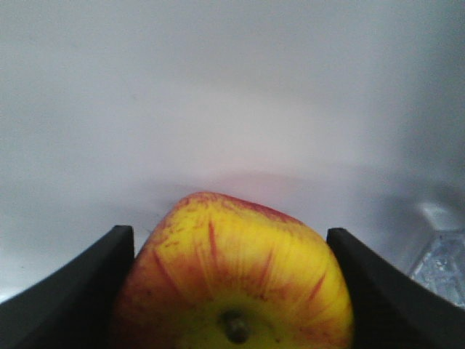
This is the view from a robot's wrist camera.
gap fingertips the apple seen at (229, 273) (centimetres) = 3
